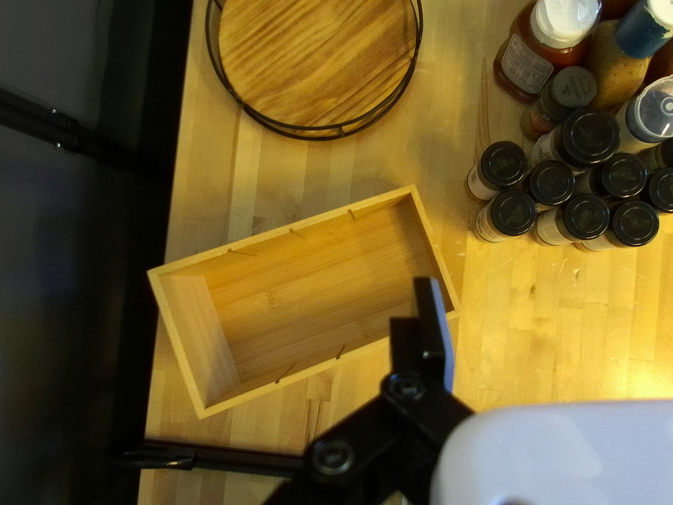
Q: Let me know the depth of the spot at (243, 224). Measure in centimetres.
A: 59.6 cm
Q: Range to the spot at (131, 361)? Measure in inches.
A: 31.2 in
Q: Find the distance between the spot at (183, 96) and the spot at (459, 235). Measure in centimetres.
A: 37.2 cm
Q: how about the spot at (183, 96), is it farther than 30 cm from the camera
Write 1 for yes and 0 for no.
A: 1
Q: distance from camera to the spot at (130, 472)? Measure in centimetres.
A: 81.0 cm
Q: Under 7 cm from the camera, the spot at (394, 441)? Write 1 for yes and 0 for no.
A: 0
